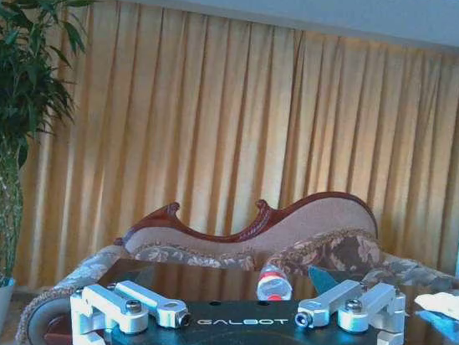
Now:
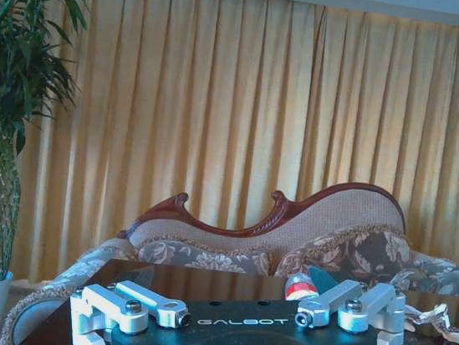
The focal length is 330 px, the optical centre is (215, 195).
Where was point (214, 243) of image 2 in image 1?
[204, 248]
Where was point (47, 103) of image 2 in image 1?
[47, 120]
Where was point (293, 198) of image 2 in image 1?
[275, 206]
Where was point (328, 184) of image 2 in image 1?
[309, 193]
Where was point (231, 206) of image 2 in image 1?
[219, 214]
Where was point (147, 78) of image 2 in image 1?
[140, 96]
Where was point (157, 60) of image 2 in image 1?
[149, 80]
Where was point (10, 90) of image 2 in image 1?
[16, 110]
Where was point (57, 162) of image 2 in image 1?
[55, 174]
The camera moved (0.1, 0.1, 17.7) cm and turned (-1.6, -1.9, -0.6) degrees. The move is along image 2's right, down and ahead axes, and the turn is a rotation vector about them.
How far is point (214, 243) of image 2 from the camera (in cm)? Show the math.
Same point in image 1: (204, 248)
Lens distortion: small
With the camera's turn undone = (204, 248) rotated by (1.6, 1.9, 0.6) degrees = (214, 238)
Shift in y = 238 - 243 = -5 px, too small to triangulate
Estimated depth ~ 184.6 cm
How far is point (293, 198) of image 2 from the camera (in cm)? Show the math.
Same point in image 1: (275, 206)
Lens distortion: small
With the camera's turn undone = (275, 206) rotated by (1.6, 1.9, 0.6) degrees = (286, 198)
Shift in x = 286 - 293 = -7 px, too small to triangulate
Estimated depth ~ 241.7 cm
